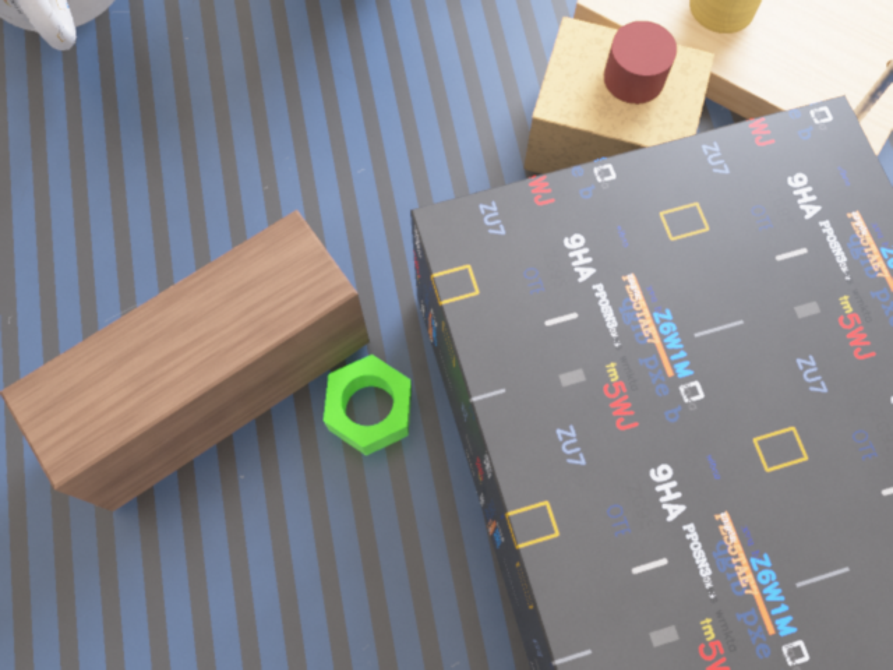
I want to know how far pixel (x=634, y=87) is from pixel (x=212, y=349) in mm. 190
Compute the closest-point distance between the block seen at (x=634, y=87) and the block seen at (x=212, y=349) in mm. 101
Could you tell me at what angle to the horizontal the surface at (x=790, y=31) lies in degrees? 0
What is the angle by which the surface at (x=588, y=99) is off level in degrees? 0
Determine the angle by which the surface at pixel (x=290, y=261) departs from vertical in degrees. 90
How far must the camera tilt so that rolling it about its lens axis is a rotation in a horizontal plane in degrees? 19
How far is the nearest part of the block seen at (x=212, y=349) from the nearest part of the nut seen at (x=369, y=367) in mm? 7
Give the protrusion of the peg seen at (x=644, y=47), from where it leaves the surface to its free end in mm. 20
